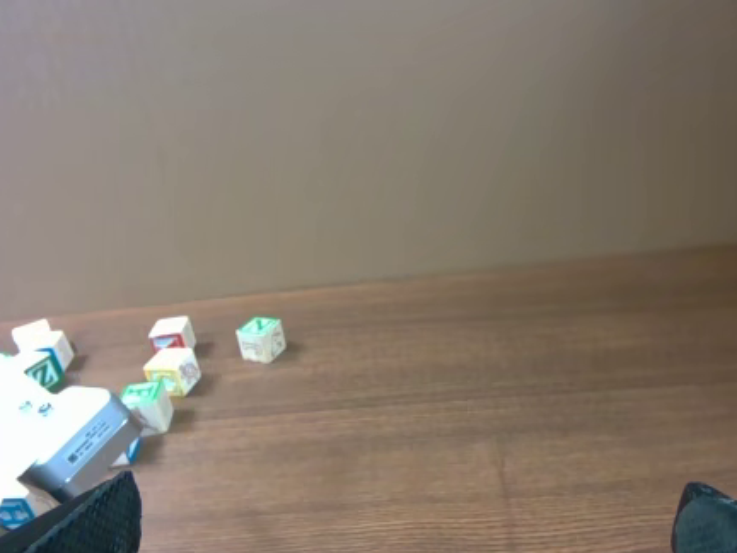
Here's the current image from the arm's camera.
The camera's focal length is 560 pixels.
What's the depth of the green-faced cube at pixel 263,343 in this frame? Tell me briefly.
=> It's roughly 0.487 metres from the lens.
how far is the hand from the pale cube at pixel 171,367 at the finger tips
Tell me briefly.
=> 0.401 metres from the fingertips.
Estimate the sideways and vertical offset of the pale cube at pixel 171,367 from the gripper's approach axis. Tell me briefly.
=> It's 0.193 metres to the left and 0.160 metres down.
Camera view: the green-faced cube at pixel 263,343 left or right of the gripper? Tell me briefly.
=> I'm going with left.
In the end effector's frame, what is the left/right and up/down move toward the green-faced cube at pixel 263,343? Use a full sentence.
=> The gripper should go 0.129 metres to the left and 0.162 metres down.
